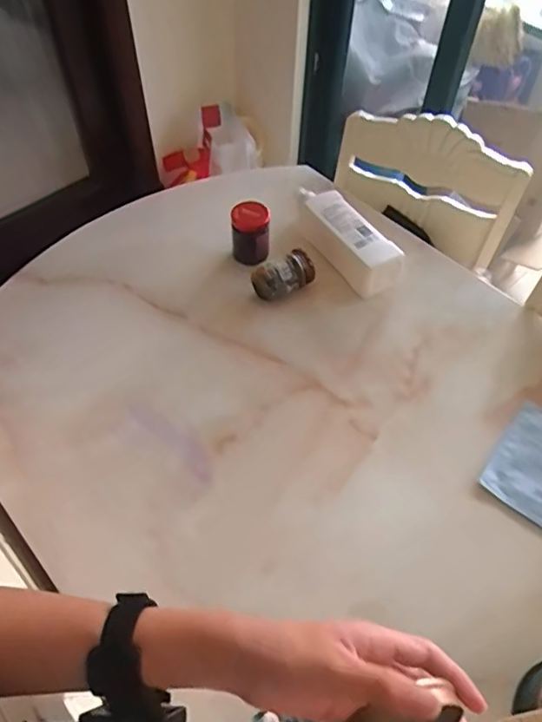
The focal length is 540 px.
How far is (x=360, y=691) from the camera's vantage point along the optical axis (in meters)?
0.315

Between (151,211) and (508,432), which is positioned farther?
(151,211)

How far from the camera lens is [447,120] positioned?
100.6 cm

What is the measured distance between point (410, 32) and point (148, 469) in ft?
7.035

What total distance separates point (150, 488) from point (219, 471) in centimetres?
9.5

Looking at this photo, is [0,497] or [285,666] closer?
[285,666]

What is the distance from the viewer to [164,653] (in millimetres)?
349

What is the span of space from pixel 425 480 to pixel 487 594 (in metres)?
0.155

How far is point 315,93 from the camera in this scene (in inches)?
78.89

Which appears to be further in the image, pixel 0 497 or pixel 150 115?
pixel 150 115

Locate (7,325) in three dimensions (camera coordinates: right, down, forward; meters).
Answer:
(-0.421, -0.056, 0.854)

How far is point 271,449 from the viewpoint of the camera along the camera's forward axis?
0.759 meters

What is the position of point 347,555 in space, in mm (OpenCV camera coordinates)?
(95, 244, 670)

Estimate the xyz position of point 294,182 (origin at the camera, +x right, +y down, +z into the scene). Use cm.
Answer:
(4.7, -36.3, 108.7)

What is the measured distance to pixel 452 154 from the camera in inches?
40.43

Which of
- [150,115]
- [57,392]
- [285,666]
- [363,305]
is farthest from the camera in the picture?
[150,115]

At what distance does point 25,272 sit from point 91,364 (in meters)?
0.227

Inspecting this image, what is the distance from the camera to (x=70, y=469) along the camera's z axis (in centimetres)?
74.1

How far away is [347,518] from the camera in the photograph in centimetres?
69.7

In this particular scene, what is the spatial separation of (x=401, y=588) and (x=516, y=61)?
8.385ft

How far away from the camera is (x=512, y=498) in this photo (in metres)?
0.707

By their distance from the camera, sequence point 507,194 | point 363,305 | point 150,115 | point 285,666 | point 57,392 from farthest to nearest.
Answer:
point 150,115 → point 507,194 → point 363,305 → point 57,392 → point 285,666

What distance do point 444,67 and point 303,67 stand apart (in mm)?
591
